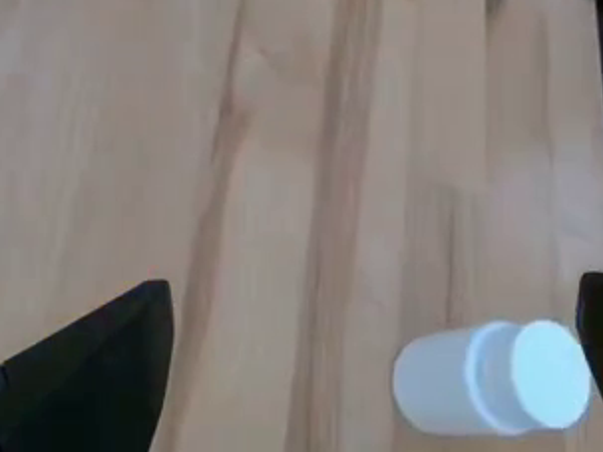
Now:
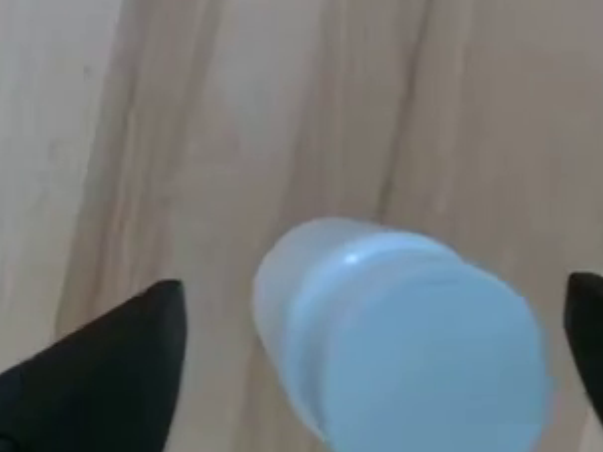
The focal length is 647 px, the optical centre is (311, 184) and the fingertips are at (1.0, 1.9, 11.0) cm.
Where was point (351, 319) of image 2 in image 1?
[515, 345]
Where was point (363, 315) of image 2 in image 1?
[519, 343]
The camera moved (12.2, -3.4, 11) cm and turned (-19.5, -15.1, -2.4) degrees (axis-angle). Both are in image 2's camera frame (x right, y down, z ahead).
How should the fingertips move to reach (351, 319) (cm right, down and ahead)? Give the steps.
Match in image 1: (515, 345)
Lens distortion: small
With the camera's turn undone = (515, 345) rotated by (19.5, 15.1, 2.4) degrees = (713, 139)
Parallax in x = 713 - 351 = 362 px
Pixels from centre = 713 - 311 = 402 px
Depth = (focal length * move right - pixels from centre * move ahead) / parallax = (647 * 12.2 - 402 * 11) / 362 = (7893.4 - 4422) / 362 = 3471.4 / 362 = 9.6 cm
Right of the camera = (x - centre x) * depth / focal length = (351 - 311) * 9.6 / 647 = 0.6 cm
Down from the camera = (y - centre y) * depth / focal length = (319 - 184) * 9.6 / 647 = 2.0 cm
From the fingertips = (right, down, depth) - fingertips = (0.6, 2.0, 9.6) - (1.0, 1.9, 11.0) = (-0.4, 0.1, -1.4) cm
Between the fingers? yes
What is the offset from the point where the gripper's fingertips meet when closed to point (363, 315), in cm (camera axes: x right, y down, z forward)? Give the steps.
Match in image 1: (519, 343)
Lens distortion: small
With the camera's turn undone = (519, 343) rotated by (19.5, 15.1, 2.4) degrees = (718, 137)
Parallax in x = 718 - 363 = 355 px
Pixels from centre = 718 - 311 = 407 px
Depth = (focal length * move right - pixels from centre * move ahead) / parallax = (647 * 12.2 - 407 * 11) / 355 = (7893.4 - 4477) / 355 = 3416.4 / 355 = 9.6 cm
Right of the camera = (x - centre x) * depth / focal length = (363 - 311) * 9.6 / 647 = 0.8 cm
Down from the camera = (y - centre y) * depth / focal length = (315 - 184) * 9.6 / 647 = 1.9 cm
From the fingertips = (right, down, depth) - fingertips = (0.8, 1.9, 9.6) - (1.0, 1.9, 11.0) = (-0.2, 0.0, -1.4) cm
Between the fingers? yes
